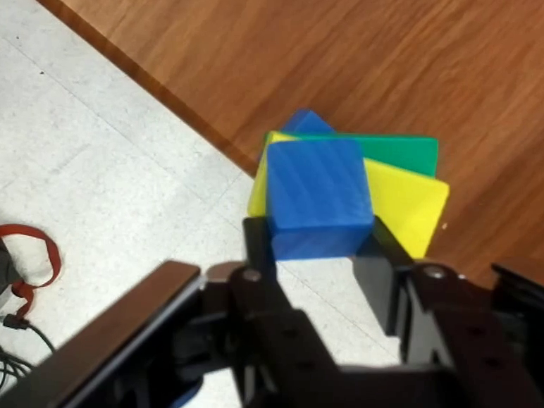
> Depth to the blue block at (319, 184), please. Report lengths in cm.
16.4 centimeters
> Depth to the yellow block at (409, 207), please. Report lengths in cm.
17.2 centimeters
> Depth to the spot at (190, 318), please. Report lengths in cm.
11.4 centimeters
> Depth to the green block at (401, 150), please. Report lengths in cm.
17.7 centimeters
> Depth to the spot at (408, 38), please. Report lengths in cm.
21.2 centimeters
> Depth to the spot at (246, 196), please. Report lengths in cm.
94.0 centimeters
